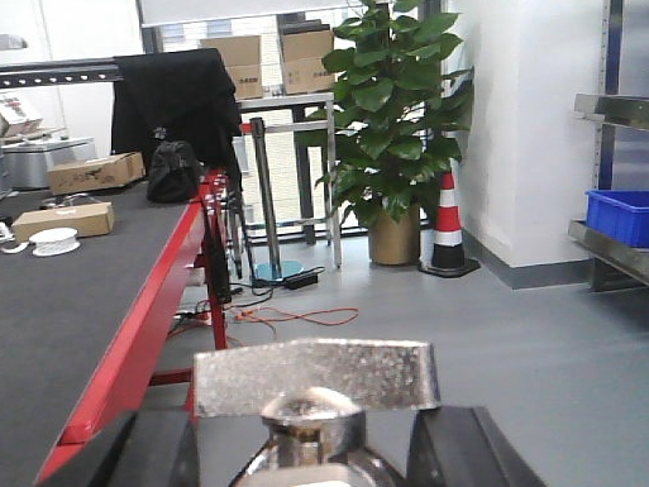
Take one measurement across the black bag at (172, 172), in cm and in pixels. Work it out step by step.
Actual span ≈ 16.4 cm
Endpoints: (149, 172), (201, 172)
Span in the image = 201 − 149 = 52 px
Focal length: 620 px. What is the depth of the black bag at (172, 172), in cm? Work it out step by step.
Depth = focal length × actual span ÷ span in the image = 620 × 16.4 ÷ 52 = 195.5 cm
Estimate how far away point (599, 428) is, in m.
1.828
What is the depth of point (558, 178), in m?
2.613
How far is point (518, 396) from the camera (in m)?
2.009
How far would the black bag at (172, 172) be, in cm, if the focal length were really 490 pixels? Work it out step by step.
Depth = focal length × actual span ÷ span in the image = 490 × 16.4 ÷ 52 = 154.5 cm
